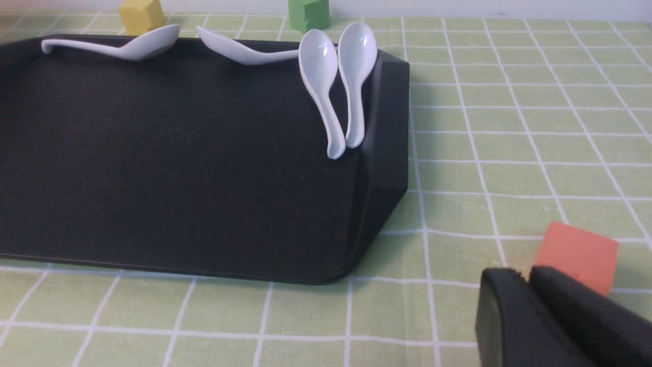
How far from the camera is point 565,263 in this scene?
0.930ft

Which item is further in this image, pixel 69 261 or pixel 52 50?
pixel 52 50

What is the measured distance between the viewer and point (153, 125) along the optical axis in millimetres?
421

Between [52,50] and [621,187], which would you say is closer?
[621,187]

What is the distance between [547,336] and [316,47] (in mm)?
408

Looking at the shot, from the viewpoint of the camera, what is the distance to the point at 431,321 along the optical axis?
0.924 feet

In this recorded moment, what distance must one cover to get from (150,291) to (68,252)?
2.66 inches

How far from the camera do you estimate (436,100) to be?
1.519ft

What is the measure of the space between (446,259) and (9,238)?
1.004ft

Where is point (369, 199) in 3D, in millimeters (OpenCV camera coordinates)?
(30, 9, 326)

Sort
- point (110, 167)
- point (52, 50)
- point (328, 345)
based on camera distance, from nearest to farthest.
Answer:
point (328, 345)
point (110, 167)
point (52, 50)

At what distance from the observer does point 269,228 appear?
32.9cm

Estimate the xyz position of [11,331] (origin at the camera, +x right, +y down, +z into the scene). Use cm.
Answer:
(-19.4, 8.9, 28.4)

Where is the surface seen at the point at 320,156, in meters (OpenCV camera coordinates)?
(-0.006, -0.025, 0.385)

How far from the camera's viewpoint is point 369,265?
0.313 meters

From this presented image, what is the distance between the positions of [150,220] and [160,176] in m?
0.047

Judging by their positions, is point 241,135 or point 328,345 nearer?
point 328,345

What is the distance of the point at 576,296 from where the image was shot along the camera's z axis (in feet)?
0.324

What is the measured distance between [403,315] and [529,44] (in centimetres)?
40.6

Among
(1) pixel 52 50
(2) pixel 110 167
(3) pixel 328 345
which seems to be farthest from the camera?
(1) pixel 52 50

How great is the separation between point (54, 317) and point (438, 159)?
0.305m

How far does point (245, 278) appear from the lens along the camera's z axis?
301 millimetres

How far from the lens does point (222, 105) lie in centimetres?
44.3
